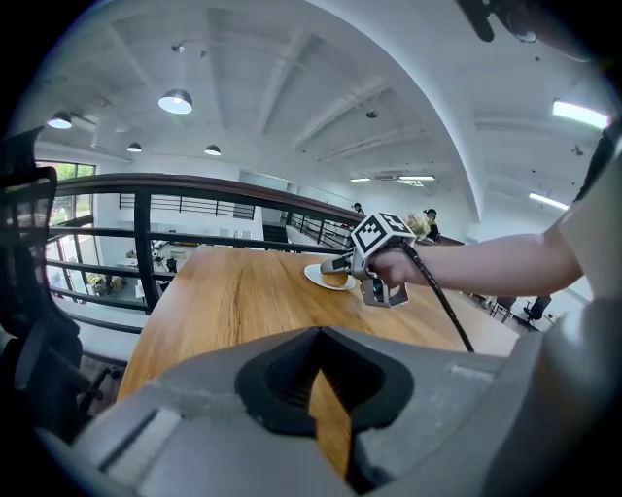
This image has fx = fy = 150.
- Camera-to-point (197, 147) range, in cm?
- 365.4cm
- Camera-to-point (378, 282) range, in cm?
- 24.0cm
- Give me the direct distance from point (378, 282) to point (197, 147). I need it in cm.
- 646.0cm
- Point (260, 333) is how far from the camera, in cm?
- 19.4cm
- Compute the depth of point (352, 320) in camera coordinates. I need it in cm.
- 26.8cm
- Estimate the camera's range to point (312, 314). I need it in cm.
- 26.5cm
